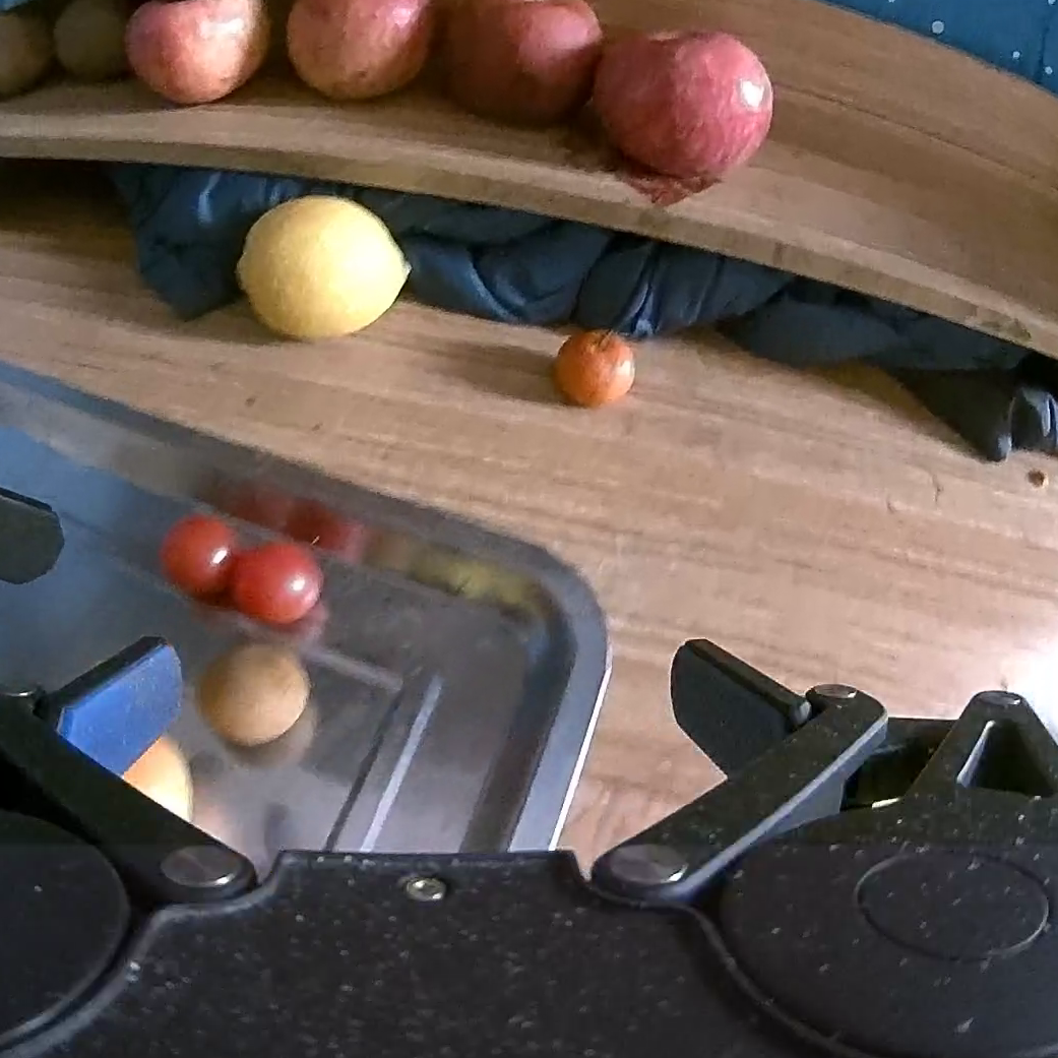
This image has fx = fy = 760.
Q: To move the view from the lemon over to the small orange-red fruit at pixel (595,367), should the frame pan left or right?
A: right
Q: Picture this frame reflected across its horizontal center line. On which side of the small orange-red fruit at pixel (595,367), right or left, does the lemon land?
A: left
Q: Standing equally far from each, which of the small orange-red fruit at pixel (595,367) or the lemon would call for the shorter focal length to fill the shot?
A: the lemon
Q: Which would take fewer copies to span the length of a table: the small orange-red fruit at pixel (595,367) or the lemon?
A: the lemon
